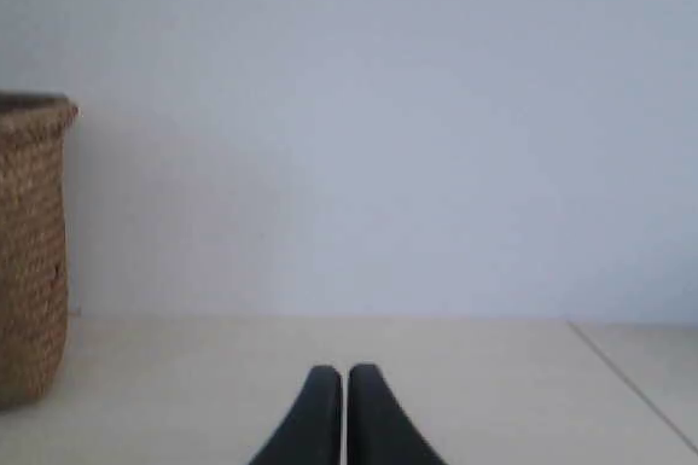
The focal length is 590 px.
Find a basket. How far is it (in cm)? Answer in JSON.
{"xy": [15, 248], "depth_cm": 47.2}
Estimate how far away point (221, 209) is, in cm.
64.6
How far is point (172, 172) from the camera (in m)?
0.626
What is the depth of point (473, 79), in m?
0.618
